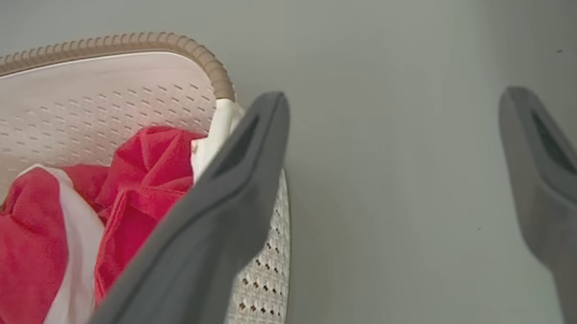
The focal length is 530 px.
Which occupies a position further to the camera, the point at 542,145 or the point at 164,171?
the point at 164,171

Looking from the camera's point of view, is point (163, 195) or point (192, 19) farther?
point (192, 19)

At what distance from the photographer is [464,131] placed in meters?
0.40

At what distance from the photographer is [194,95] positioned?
37.0 cm

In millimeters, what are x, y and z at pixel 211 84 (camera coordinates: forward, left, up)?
(302, 41, 43)

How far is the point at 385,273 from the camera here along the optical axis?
0.39 m

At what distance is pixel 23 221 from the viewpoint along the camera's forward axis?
0.38 m

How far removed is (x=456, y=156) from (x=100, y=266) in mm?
246

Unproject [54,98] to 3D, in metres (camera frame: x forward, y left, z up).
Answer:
(0.399, 0.163, 0.046)

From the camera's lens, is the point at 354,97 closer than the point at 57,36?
Yes

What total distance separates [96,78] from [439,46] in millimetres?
260

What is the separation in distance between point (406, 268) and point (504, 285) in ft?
0.22

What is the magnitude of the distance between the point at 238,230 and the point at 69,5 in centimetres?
60.1

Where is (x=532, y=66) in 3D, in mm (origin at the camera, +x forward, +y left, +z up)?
(390, -190, 73)

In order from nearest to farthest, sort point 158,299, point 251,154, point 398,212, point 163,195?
point 158,299 < point 251,154 < point 163,195 < point 398,212

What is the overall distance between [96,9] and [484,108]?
42.4 cm

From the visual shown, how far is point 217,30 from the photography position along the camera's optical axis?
0.52 metres

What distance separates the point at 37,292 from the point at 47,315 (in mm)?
19

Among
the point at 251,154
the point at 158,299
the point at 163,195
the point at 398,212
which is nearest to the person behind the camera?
the point at 158,299

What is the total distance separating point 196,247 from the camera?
3.06 inches

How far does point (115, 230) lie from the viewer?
1.075ft

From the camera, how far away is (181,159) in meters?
0.39

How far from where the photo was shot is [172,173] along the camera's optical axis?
379 mm
